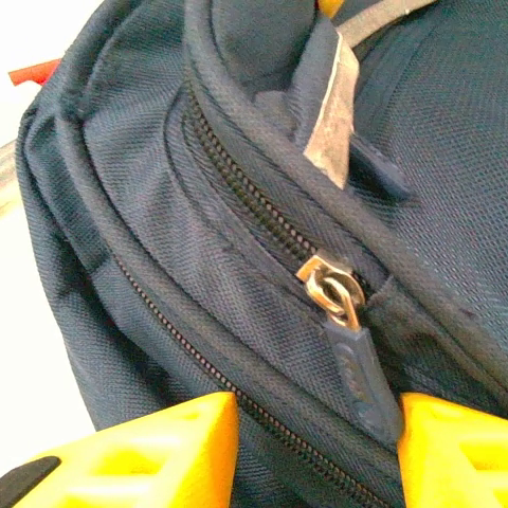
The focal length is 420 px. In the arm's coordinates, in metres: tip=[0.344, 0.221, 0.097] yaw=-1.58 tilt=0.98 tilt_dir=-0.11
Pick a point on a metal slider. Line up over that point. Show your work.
Metal slider: pixel (331, 287)
Where the gripper would land: (318, 415)
Gap right in the picture ≈ 0.000 m
Gap up in the picture ≈ 0.021 m
Picture right, in the arm's axes = (cos(yaw), sin(yaw)) = (cos(-1.58), sin(-1.58)) = (-0.009, -1.000)
Picture up, in the arm's axes = (-sin(yaw), cos(yaw)) = (1.000, -0.009)
Move = gap right × picture right + gap up × picture up = 0.000 × (-0.009, -1.000) + 0.021 × (1.000, -0.009) = (0.021, 0.000) m
Target = tip + move = (0.344, 0.221) + (0.021, 0.000) = (0.365, 0.221) m
Distance to move = √(0.021² + 0.000²) = 0.021 m
Lined up before the move (within 0.02 m)? 0.021 ≥ 0.02, so no
